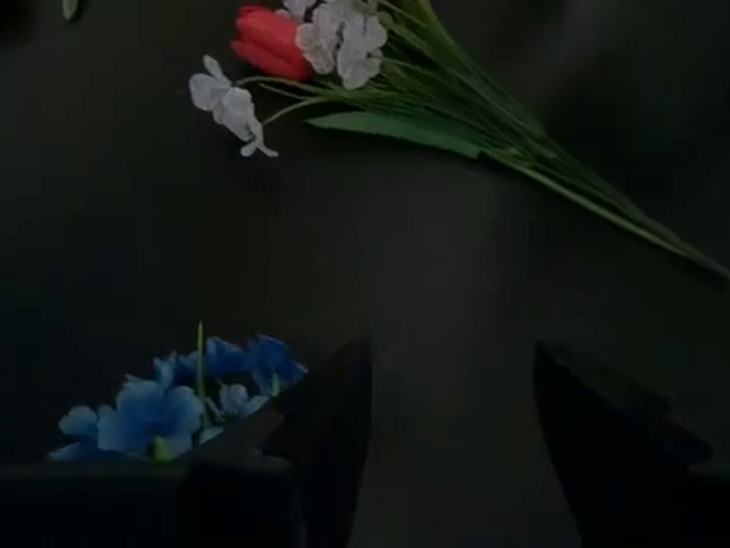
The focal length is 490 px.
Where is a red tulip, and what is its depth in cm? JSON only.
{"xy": [265, 46], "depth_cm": 26.8}
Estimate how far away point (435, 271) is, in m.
0.279
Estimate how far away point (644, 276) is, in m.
0.304
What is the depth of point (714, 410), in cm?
29.1
